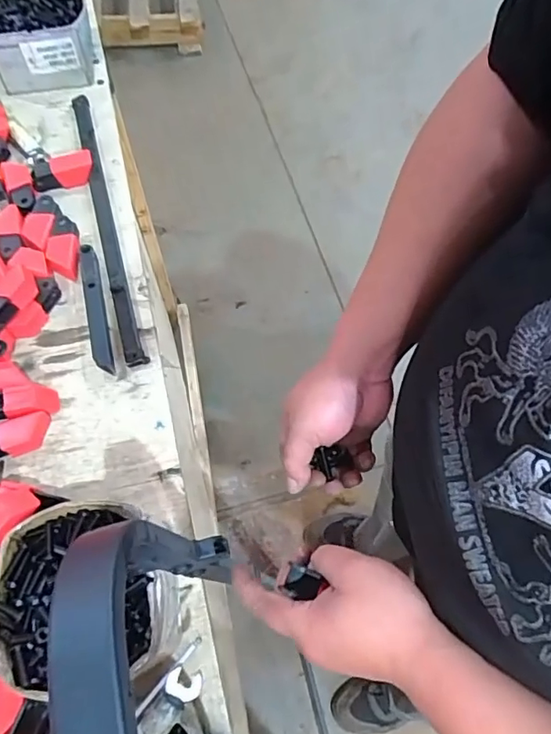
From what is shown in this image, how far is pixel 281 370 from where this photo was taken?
5.022ft

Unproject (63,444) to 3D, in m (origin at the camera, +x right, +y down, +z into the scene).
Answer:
(-0.238, 0.089, 0.604)

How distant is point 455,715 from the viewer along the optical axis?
12.20 inches

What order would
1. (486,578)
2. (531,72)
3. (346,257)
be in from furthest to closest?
(346,257) > (531,72) > (486,578)

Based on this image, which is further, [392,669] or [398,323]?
[398,323]

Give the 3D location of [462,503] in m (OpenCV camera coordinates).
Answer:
(0.103, 0.076, 0.290)

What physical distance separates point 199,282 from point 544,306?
1512mm

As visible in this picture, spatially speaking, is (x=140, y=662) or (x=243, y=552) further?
(x=243, y=552)

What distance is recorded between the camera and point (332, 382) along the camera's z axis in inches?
17.16

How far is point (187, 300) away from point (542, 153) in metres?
1.40

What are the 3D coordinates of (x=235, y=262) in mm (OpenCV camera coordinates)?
(-131, -344, 1817)

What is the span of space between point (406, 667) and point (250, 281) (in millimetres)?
1516

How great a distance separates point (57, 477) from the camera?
1.928 ft

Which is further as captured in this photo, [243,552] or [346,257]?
[346,257]

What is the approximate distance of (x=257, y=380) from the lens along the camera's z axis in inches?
58.95

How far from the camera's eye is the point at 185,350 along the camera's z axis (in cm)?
147.9

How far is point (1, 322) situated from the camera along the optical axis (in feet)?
2.10

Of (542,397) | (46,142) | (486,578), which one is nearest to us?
(542,397)

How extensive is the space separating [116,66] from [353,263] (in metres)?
1.49

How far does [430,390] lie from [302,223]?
1.69 m

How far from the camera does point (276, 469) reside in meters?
1.37

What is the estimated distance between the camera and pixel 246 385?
1482mm

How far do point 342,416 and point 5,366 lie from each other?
16.07 inches
